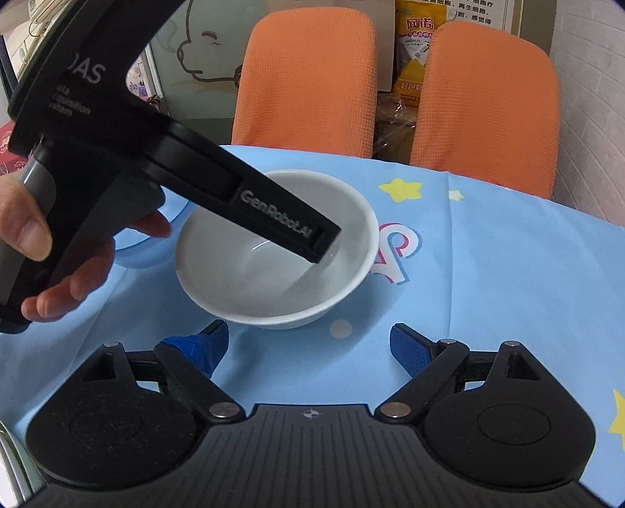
(1) What's the range from the camera to the surface at [289, 10]? Use cm.
Solution: It's roughly 54.2 cm from the lens.
(2) Tell me the distance between the camera and the surface at [397, 357]. Use cm.
Solution: Somewhere near 12.6 cm.
(3) What depth does the camera see the surface at [260, 54] at? Use cm.
Solution: Around 62.0 cm.
